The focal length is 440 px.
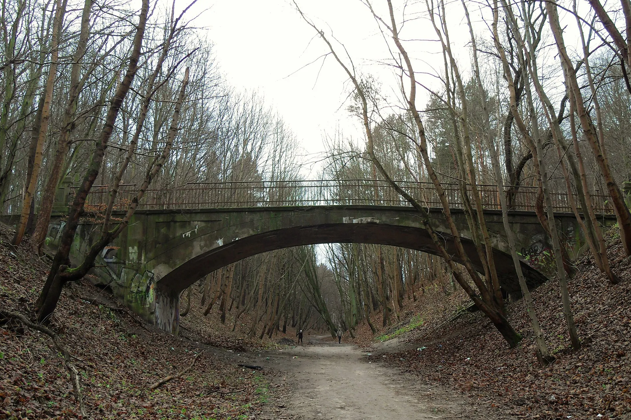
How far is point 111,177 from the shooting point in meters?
17.9

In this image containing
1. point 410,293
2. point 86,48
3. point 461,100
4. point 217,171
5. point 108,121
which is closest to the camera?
point 108,121

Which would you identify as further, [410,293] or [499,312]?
[410,293]

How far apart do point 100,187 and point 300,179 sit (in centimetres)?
1464

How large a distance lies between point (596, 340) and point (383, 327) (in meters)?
18.4

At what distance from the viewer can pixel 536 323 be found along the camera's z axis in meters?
7.62

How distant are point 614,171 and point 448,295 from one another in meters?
10.7

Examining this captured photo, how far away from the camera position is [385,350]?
16099 millimetres

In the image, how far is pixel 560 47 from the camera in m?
7.61

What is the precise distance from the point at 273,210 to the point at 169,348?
471 cm

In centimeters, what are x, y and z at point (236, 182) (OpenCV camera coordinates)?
(-227, -81, 1276)

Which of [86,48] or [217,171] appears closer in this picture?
[86,48]

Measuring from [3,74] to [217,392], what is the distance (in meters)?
10.2

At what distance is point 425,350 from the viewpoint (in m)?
13.1

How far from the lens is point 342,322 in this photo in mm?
36166

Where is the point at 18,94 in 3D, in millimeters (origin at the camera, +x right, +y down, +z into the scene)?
(-7040, -2743, 10661)

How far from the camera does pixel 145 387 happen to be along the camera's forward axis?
6713 mm

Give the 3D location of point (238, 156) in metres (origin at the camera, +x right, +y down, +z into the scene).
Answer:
(-3.78, -2.63, 22.01)

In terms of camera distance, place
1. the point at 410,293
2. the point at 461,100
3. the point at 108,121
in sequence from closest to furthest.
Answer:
the point at 108,121
the point at 461,100
the point at 410,293

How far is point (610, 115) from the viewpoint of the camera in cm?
1981

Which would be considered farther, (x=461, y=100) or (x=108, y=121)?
(x=461, y=100)

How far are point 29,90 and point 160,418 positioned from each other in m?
10.6

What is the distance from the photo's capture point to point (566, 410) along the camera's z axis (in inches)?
204
